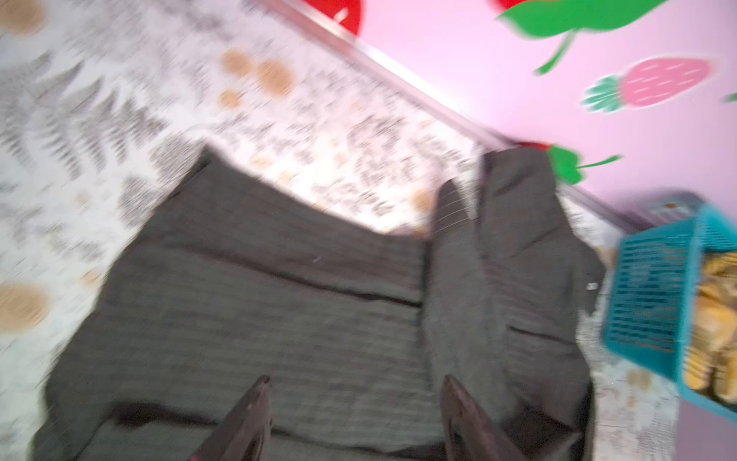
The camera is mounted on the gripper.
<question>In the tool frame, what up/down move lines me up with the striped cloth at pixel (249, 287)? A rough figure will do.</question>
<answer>7cm down</answer>
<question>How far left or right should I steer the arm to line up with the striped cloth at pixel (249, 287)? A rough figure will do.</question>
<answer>11cm left</answer>
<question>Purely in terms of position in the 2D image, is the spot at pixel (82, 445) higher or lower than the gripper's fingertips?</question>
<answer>lower</answer>
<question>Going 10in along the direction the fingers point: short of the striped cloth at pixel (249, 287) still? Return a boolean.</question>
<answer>false</answer>
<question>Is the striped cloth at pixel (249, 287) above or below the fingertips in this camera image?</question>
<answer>above</answer>
